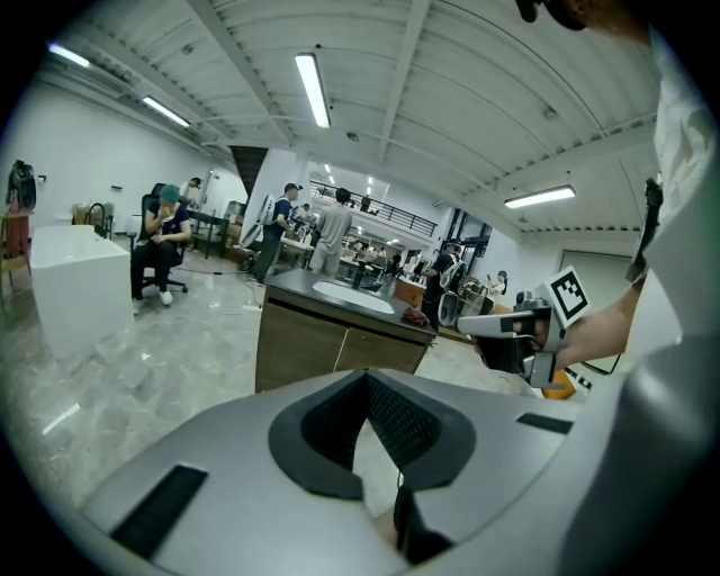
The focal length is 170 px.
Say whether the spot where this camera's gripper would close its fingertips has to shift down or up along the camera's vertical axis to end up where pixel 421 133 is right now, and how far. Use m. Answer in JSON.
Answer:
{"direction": "up", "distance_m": 2.174}

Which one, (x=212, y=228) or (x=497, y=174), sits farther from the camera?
(x=212, y=228)

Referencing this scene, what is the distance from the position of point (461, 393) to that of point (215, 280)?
293.6 centimetres

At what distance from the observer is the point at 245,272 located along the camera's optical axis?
2.745 metres

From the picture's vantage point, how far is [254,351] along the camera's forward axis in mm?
1204

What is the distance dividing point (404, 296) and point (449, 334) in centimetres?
119.0

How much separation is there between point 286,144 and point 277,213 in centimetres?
196.2

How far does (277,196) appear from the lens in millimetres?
3068

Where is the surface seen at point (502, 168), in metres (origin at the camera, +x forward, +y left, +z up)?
(1.784, -2.055, 1.737)

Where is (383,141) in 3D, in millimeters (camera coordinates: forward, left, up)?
(2105, -312, 2181)

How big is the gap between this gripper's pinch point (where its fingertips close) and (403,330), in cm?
66.8

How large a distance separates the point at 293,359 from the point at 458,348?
295.5 centimetres

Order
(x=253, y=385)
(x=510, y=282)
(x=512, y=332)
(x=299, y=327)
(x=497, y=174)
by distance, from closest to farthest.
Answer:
(x=512, y=332), (x=299, y=327), (x=253, y=385), (x=497, y=174), (x=510, y=282)

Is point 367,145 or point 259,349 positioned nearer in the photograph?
point 259,349

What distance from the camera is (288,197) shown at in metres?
2.326

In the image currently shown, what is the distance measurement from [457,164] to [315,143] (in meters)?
2.703

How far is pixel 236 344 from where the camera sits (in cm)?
117.9

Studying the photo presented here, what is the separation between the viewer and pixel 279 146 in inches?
109.30

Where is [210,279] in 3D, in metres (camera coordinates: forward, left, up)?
(2.009, 2.196, 0.096)

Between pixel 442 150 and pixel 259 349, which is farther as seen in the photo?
pixel 442 150

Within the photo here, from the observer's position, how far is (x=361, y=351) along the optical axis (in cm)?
75.4

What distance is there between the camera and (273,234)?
92.03 inches

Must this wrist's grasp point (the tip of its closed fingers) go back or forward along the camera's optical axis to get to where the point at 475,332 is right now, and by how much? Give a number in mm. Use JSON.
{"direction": "forward", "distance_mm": 91}

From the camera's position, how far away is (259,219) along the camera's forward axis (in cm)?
217.7

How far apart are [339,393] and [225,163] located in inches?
244.19

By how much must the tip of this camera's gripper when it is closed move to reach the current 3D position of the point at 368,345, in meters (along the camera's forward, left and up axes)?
(0.638, -0.020, -0.217)

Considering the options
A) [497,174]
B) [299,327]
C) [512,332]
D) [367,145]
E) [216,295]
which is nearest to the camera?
[512,332]
